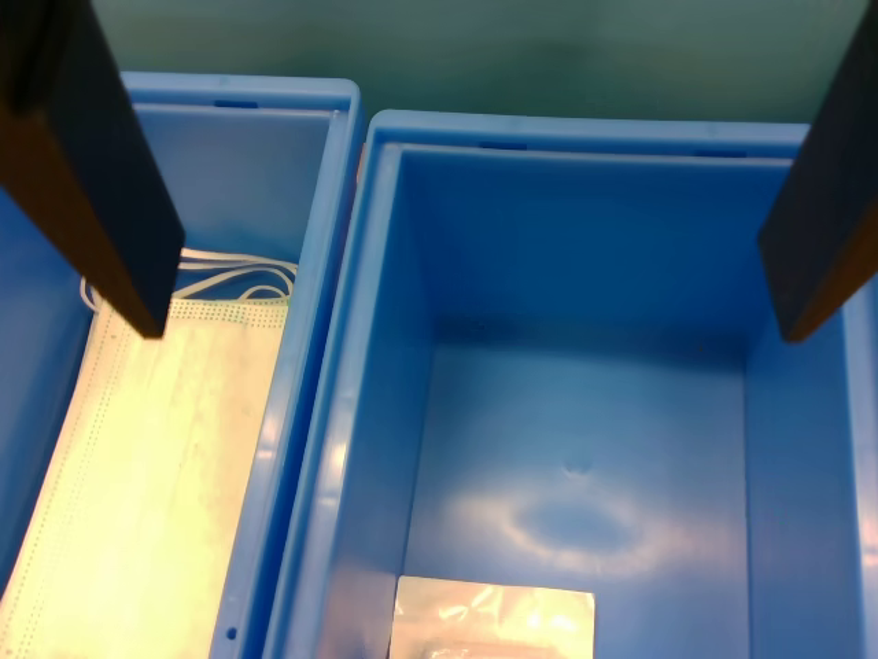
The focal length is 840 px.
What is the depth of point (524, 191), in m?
0.28
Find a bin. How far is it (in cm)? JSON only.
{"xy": [576, 247], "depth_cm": 30.5}
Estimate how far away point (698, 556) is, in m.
0.31
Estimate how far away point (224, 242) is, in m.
0.36
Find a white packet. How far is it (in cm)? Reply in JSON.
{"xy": [494, 619], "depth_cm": 30.4}
